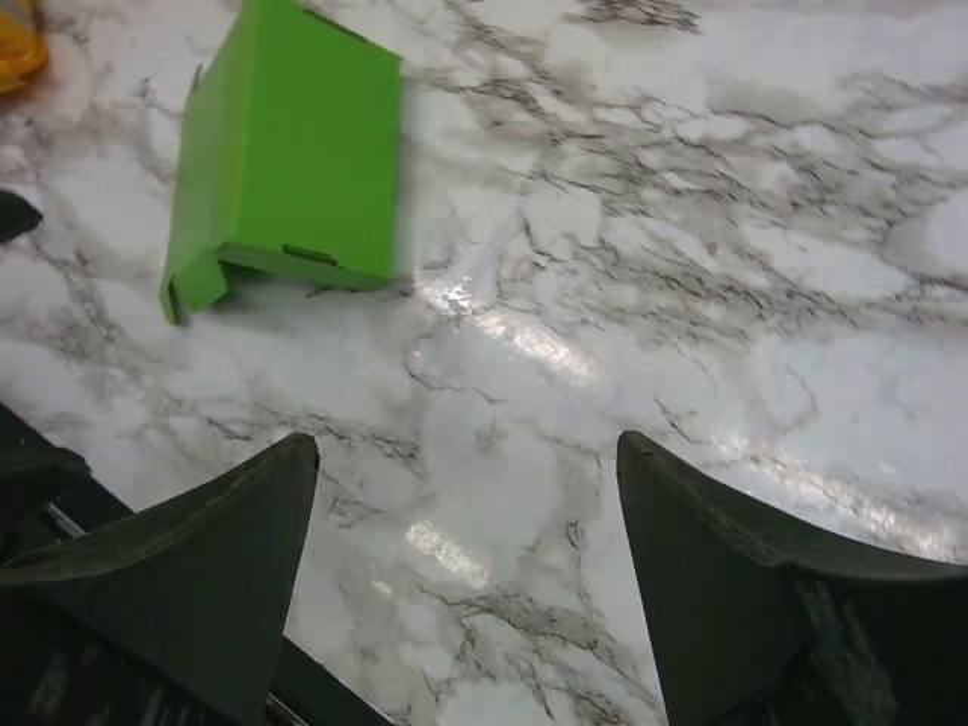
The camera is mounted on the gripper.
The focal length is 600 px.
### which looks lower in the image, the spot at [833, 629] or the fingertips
the spot at [833, 629]

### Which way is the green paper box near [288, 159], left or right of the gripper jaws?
left

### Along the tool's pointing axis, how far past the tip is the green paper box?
approx. 16.8 centimeters

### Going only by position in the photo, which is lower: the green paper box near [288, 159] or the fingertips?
the fingertips

